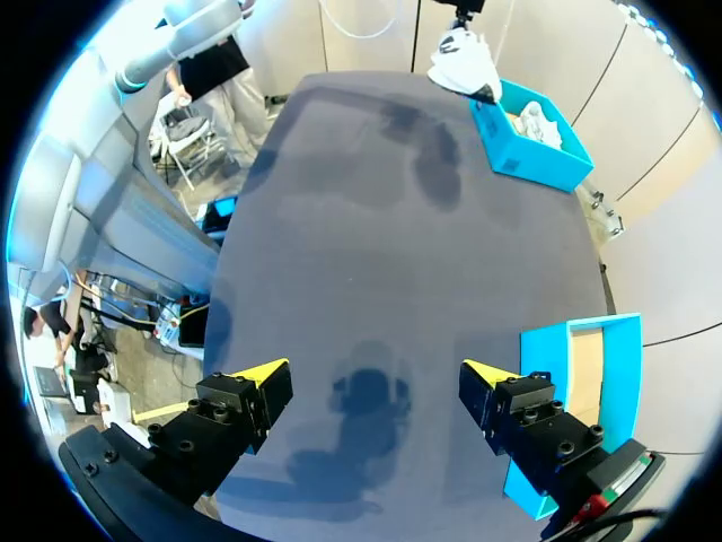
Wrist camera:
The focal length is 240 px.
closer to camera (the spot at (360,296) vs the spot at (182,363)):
The spot at (360,296)
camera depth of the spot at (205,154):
62.2 in
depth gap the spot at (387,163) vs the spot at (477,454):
7.6 in
